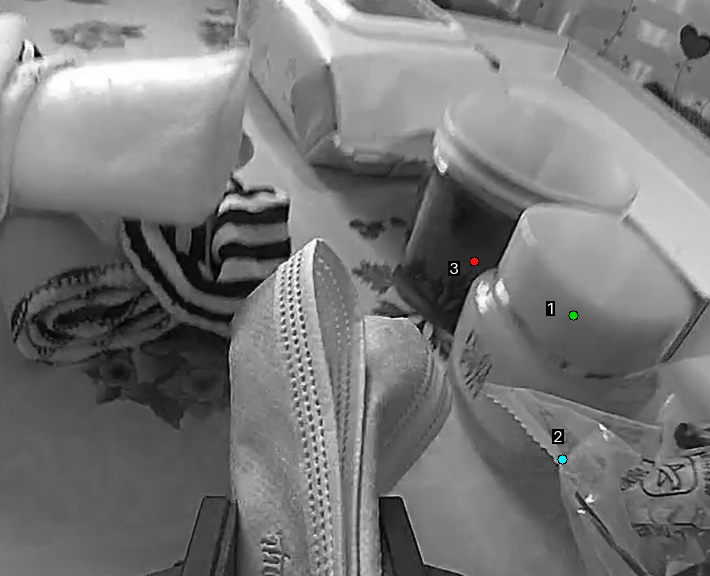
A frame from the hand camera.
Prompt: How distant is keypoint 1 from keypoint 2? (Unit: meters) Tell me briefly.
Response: Looks like 0.042 meters.

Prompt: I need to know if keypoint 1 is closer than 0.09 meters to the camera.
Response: No

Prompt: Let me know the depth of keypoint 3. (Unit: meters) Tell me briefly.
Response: 0.222 meters.

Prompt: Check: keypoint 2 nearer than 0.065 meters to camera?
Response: No

